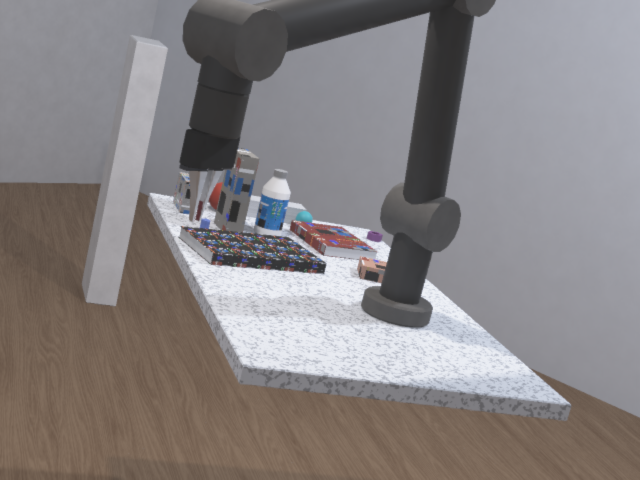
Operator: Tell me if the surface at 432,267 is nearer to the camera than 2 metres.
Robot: No.
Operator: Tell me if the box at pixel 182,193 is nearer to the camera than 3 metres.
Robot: Yes.
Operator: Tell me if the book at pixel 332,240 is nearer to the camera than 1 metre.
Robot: No.
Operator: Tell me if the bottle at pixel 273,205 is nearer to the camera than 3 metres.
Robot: Yes.
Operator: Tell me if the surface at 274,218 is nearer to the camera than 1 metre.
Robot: No.
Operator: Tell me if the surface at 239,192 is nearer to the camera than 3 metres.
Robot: Yes.
